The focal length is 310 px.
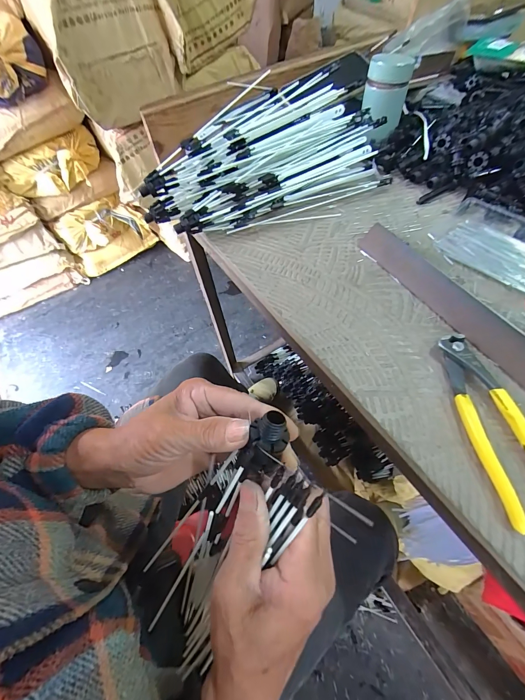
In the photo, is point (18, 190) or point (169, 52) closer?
point (169, 52)

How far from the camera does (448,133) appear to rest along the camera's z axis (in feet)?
1.562

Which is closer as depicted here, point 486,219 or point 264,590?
point 264,590

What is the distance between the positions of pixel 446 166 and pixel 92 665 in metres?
0.640

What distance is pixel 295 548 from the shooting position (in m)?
0.163

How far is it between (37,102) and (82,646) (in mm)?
1641

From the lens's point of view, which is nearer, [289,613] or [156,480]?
[289,613]

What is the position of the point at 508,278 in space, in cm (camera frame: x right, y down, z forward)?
(28.7, -8.3, 36.0)

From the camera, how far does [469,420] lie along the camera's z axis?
0.265 meters

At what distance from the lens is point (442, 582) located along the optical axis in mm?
795

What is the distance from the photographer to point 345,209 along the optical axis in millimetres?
456

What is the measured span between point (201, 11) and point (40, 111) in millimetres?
713

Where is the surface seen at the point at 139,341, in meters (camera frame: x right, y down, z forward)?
(-0.553, -0.039, 1.387)

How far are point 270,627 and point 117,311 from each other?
5.178ft

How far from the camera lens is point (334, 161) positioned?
1.436 feet

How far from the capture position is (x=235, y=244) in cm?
42.2

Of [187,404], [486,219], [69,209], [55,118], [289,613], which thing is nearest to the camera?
[289,613]

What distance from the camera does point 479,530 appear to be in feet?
0.742

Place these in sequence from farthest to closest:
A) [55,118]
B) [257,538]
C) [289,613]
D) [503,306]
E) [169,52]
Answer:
[55,118], [169,52], [503,306], [257,538], [289,613]

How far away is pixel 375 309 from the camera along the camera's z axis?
1.128 ft

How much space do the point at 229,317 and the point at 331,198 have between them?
3.352 feet

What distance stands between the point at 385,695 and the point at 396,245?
102.9cm

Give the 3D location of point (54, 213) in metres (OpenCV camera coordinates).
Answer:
(-0.958, -0.628, 1.419)
